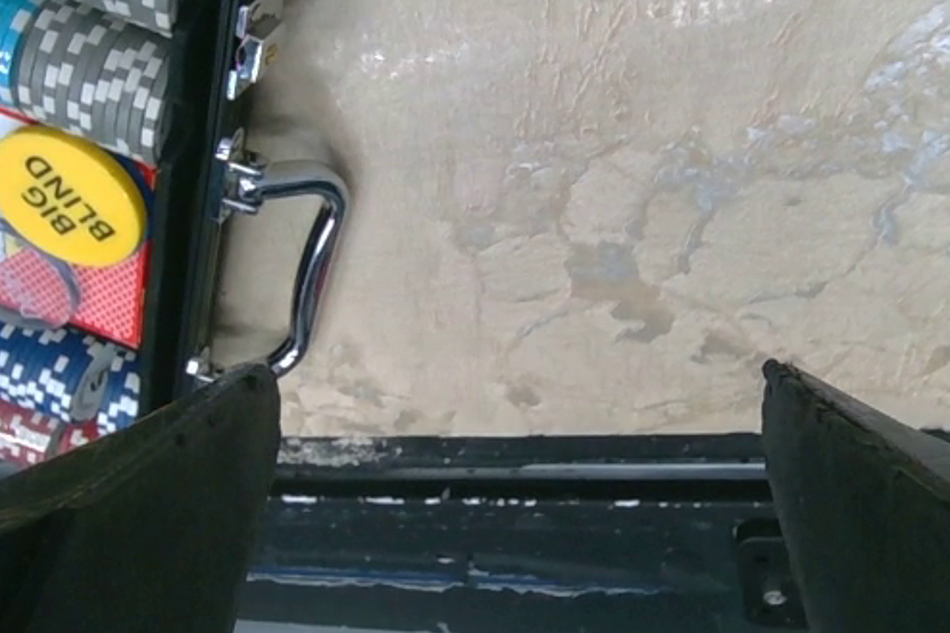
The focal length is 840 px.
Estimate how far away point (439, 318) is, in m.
0.315
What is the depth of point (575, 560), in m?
0.392
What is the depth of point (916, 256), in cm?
26.3
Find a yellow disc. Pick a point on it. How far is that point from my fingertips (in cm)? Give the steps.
Where the fingertips would meet: pixel (518, 390), depth ≈ 14.8 cm
Yellow disc: pixel (68, 201), depth ≈ 25.4 cm
Ahead = object depth - fingertip depth = 25.4 - 14.8 = 10.6 cm
Right of the fingertips ≈ -13.9 cm
Down from the fingertips ≈ -3.9 cm
Straight-line distance = √(ahead² + right² + down²) = √(10.6² + (-13.9)² + (-3.9)²) = 17.9 cm
